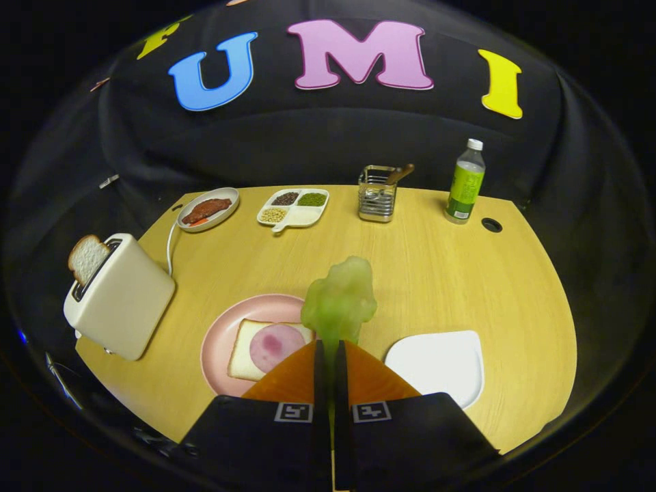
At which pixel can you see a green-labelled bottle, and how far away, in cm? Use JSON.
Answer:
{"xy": [465, 184], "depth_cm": 38.4}

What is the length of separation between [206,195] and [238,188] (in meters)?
0.126

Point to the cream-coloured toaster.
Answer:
(118, 293)

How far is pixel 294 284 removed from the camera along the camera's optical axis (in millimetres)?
377

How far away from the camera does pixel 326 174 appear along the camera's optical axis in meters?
0.682

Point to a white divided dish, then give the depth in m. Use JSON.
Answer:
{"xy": [294, 207], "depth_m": 0.556}

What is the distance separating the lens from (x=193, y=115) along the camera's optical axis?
53.2 cm

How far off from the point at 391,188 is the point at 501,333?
0.372 meters

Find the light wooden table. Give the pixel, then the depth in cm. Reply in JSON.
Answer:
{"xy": [436, 274], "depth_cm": 36.1}

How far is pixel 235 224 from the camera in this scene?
562 millimetres

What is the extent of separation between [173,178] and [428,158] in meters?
0.975

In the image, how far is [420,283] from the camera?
350mm

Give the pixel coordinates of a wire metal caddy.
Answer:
(377, 195)

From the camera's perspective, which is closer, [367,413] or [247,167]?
[367,413]

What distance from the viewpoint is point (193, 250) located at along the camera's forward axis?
49.2cm

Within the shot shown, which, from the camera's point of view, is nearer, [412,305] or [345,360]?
[345,360]

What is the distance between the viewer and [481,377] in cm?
19.1

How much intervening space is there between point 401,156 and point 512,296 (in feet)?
1.718

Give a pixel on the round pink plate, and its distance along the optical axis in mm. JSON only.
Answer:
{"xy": [218, 335], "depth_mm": 287}

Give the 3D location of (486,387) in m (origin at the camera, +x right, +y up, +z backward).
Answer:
(0.213, -0.216, -0.181)

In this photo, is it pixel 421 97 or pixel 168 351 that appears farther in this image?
pixel 421 97

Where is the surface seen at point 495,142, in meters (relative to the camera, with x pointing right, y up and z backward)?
(0.522, 0.384, -0.480)

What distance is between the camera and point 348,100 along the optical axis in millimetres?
488
